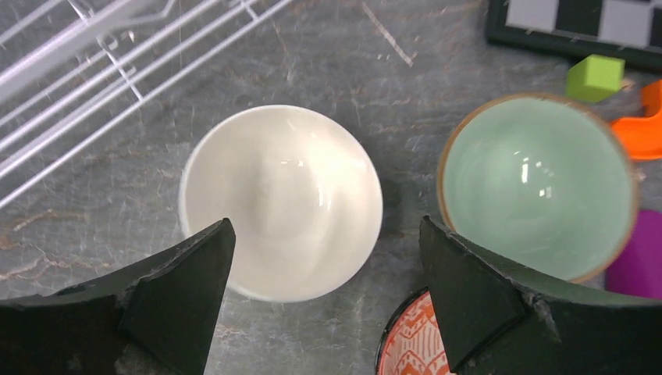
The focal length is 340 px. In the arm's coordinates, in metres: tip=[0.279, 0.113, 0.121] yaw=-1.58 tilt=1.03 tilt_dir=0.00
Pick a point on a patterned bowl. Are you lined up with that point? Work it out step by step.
Patterned bowl: at (410, 351)
Where the gripper would land if lowered straight down: (329, 229)
Gap right in the picture ≈ 0.053 m
Gap up in the picture ≈ -0.080 m
Picture right, in the arm's axes = (cos(yaw), sin(yaw)) = (cos(-1.58), sin(-1.58)) = (-0.009, -1.000)
Picture up, in the arm's axes = (-sin(yaw), cos(yaw)) = (1.000, -0.009)
Move = gap right × picture right + gap up × picture up = 0.053 × (-0.009, -1.000) + (-0.080) × (1.000, -0.009) = (-0.080, -0.052) m
Goal = tip + move = (0.279, 0.113) + (-0.080, -0.052) = (0.199, 0.061) m
Length of the move = √((-0.080)² + (-0.052)²) = 0.095 m
Lined up (within 0.02 m)? 0.095 ≥ 0.02, so no
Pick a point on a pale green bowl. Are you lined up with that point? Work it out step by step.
Pale green bowl: at (536, 183)
Where the gripper would land if lowered straight down: (329, 229)
Gap right in the picture ≈ 0.143 m
Gap up in the picture ≈ 0.031 m
Picture right, in the arm's axes = (cos(yaw), sin(yaw)) = (cos(-1.58), sin(-1.58)) = (-0.009, -1.000)
Picture up, in the arm's axes = (-sin(yaw), cos(yaw)) = (1.000, -0.009)
Move = gap right × picture right + gap up × picture up = 0.143 × (-0.009, -1.000) + 0.031 × (1.000, -0.009) = (0.030, -0.143) m
Goal = tip + move = (0.279, 0.113) + (0.030, -0.143) = (0.309, -0.030) m
Length of the move = √(0.030² + (-0.143)²) = 0.146 m
Lined up (within 0.02 m)? 0.146 ≥ 0.02, so no
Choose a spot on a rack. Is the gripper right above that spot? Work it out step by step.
Rack: at (90, 70)
Where the gripper would land if lowered straight down: (329, 229)
Gap right in the picture ≈ -0.204 m
Gap up in the picture ≈ 0.135 m
Picture right, in the arm's axes = (cos(yaw), sin(yaw)) = (cos(-1.58), sin(-1.58)) = (-0.009, -1.000)
Picture up, in the arm's axes = (-sin(yaw), cos(yaw)) = (1.000, -0.009)
Move = gap right × picture right + gap up × picture up = -0.204 × (-0.009, -1.000) + 0.135 × (1.000, -0.009) = (0.137, 0.203) m
Goal = tip + move = (0.279, 0.113) + (0.137, 0.203) = (0.416, 0.316) m
Length of the move = √(0.137² + 0.203²) = 0.245 m
Lined up (within 0.02 m)? 0.245 ≥ 0.02, so no
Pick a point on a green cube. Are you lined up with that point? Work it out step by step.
Green cube: at (596, 74)
Where the gripper would land if lowered straight down: (329, 229)
Gap right in the picture ≈ 0.201 m
Gap up in the picture ≈ 0.115 m
Picture right, in the arm's axes = (cos(yaw), sin(yaw)) = (cos(-1.58), sin(-1.58)) = (-0.009, -1.000)
Picture up, in the arm's axes = (-sin(yaw), cos(yaw)) = (1.000, -0.009)
Move = gap right × picture right + gap up × picture up = 0.201 × (-0.009, -1.000) + 0.115 × (1.000, -0.009) = (0.113, -0.202) m
Goal = tip + move = (0.279, 0.113) + (0.113, -0.202) = (0.392, -0.089) m
Length of the move = √(0.113² + (-0.202)²) = 0.231 m
Lined up (within 0.02 m)? 0.231 ≥ 0.02, so no
